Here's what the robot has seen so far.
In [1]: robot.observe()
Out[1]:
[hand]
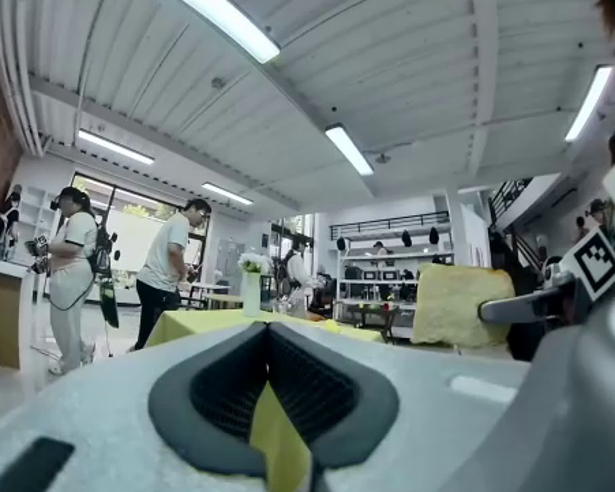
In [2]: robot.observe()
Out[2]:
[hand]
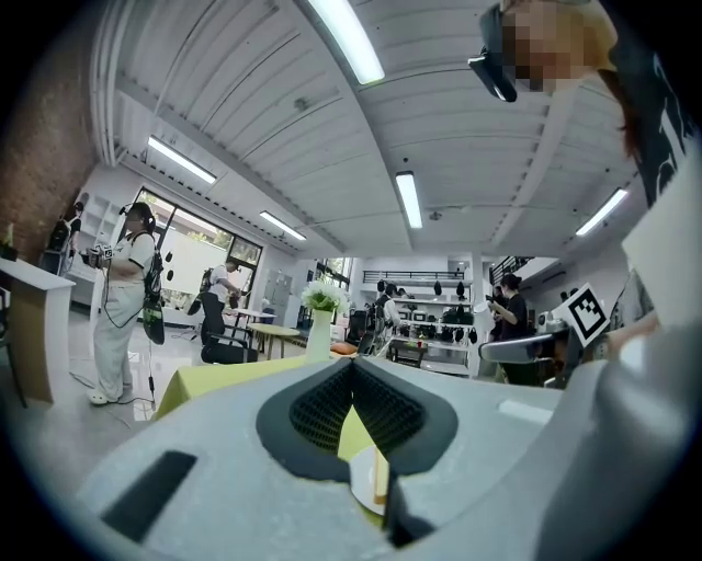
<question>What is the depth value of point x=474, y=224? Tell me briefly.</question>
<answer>Roughly 2.75 m.</answer>
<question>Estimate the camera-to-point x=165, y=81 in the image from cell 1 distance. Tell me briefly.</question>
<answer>1.49 m from the camera.</answer>
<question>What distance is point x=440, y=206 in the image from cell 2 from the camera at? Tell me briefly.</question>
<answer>2.53 m, roughly.</answer>
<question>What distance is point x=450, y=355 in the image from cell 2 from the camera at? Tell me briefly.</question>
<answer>Maybe 3.56 m.</answer>
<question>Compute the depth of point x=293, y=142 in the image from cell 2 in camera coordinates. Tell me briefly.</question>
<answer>Somewhere near 1.72 m.</answer>
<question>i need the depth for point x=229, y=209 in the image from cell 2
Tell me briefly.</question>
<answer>Estimated at 3.44 m.</answer>
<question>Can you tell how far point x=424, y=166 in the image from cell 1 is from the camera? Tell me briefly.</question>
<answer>3.40 m from the camera.</answer>
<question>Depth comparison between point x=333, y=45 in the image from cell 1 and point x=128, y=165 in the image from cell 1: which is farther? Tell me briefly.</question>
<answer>My answer is point x=128, y=165 in the image from cell 1.</answer>
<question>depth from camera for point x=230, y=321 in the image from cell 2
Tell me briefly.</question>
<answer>About 2.86 m.</answer>
